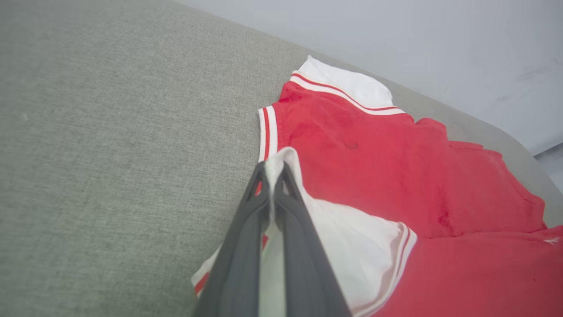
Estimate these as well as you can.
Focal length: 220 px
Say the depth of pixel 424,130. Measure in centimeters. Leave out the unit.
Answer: 26.0
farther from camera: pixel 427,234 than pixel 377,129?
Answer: No.
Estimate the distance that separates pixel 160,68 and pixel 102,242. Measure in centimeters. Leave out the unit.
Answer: 16.0
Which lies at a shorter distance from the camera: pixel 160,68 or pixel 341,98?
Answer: pixel 160,68
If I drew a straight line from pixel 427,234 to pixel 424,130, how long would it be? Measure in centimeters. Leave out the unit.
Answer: 12.8
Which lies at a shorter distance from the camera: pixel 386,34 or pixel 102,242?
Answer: pixel 102,242
